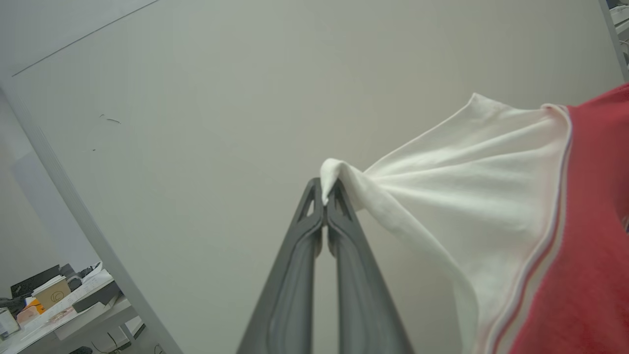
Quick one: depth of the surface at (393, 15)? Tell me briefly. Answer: The camera sees the surface at (393, 15) at a depth of 15.4 inches.
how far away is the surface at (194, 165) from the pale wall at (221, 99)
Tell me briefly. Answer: Going straight from the pale wall at (221, 99) to the surface at (194, 165) covers 4.7 inches.
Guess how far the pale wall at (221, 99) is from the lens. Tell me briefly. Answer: The pale wall at (221, 99) sits 15.3 inches from the camera.
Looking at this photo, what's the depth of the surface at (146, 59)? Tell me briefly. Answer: Measured from the camera, the surface at (146, 59) is 14.7 inches away.
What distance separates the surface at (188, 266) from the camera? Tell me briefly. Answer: From where the picture was taken, the surface at (188, 266) is about 16.8 inches away.
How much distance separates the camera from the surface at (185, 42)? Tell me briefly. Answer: The surface at (185, 42) is at a depth of 14.7 inches.
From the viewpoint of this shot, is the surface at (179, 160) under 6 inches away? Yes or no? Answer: no
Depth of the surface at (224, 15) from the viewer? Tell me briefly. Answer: Seen from the camera, the surface at (224, 15) lies at a depth of 14.7 inches.
